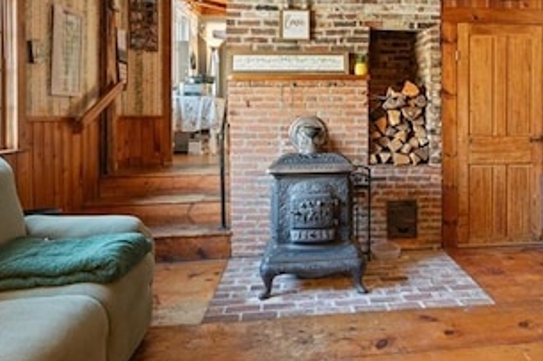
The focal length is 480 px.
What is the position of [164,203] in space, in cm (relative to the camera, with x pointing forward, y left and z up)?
(435, 85, -17)

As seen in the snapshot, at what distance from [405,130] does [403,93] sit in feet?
1.08

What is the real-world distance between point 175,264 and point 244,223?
606mm

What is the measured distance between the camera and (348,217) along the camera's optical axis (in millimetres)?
3391

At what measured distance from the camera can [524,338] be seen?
2.45 meters

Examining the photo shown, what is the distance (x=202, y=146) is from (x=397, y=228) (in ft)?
12.0

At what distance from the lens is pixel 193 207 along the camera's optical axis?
4342 millimetres

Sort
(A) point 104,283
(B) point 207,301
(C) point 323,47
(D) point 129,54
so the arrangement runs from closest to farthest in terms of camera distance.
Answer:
1. (A) point 104,283
2. (B) point 207,301
3. (C) point 323,47
4. (D) point 129,54

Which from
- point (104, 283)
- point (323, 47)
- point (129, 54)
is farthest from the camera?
point (129, 54)

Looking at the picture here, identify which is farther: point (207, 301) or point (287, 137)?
point (287, 137)

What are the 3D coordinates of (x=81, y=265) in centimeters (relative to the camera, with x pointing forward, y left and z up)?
(228, 77, -34)

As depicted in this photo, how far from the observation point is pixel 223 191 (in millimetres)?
4065

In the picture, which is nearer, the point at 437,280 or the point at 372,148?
the point at 437,280

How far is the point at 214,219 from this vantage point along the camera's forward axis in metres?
4.31

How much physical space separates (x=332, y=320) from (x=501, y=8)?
116 inches

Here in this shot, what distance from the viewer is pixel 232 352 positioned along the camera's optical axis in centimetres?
260

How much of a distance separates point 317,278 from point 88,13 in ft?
9.51

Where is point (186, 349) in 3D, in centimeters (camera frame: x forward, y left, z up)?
(268, 40, -84)

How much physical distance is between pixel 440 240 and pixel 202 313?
6.91 feet

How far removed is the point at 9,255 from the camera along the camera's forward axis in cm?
241

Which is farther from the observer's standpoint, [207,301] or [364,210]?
[364,210]

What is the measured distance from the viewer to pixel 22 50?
3.35 m

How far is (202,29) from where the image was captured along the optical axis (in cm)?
926
